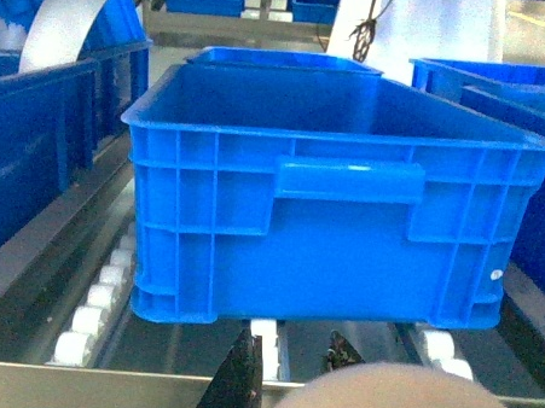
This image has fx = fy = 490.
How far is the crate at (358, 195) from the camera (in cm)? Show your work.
Real size ≈ 29.5 cm
Opposite edges: (136, 191), (527, 199)
Size in the image = √((527 − 136)² + (199 − 191)²) = 391 px
Distance = focal length × real size ÷ size in the image = 490 × 29.5 ÷ 391 = 37.0 cm
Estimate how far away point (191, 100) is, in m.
0.73
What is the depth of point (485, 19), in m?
1.17
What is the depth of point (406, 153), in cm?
34.3
